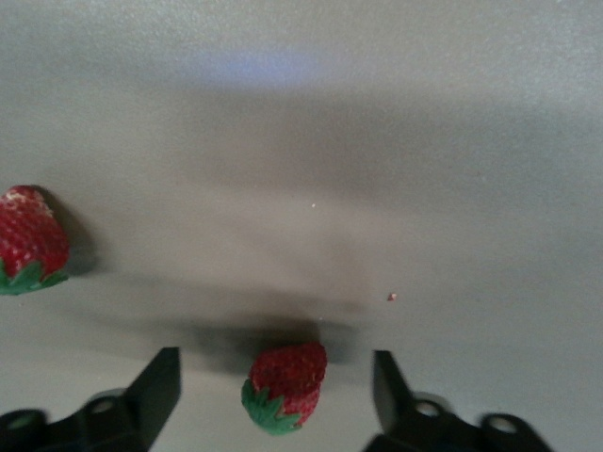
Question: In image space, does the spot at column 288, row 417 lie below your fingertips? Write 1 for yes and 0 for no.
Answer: 1

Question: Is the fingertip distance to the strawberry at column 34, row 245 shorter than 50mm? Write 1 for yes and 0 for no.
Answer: 0

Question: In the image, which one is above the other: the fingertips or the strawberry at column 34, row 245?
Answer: the strawberry at column 34, row 245

